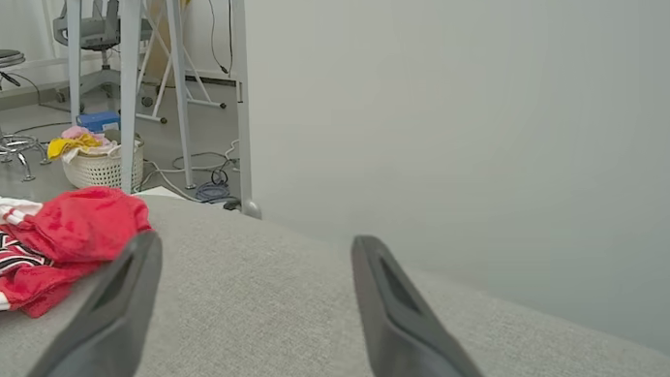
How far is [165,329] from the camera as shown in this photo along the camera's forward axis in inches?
12.80

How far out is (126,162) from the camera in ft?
4.120

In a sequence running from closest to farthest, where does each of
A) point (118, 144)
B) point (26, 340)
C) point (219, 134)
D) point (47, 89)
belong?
point (26, 340) < point (118, 144) < point (219, 134) < point (47, 89)

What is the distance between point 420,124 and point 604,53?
0.201 meters

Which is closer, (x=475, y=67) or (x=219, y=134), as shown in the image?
(x=475, y=67)

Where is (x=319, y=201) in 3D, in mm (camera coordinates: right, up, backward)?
(-27, -21, -775)

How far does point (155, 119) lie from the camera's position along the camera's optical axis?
2.348m

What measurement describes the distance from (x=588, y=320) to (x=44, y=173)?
5.776 feet

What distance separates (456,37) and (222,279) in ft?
1.275

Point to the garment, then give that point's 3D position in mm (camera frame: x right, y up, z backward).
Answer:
[17,259], at (-248, -56, -332)

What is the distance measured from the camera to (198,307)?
1.156 ft

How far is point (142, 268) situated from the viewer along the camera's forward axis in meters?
0.093

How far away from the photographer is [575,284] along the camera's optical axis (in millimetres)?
599

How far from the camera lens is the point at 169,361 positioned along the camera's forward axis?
0.296 m

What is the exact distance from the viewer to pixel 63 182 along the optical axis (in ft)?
5.192

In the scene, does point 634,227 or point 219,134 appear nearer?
point 634,227

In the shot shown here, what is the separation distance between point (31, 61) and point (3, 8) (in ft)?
1.122

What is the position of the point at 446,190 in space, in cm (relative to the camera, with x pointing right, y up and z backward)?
(13.9, -0.4, -64.8)
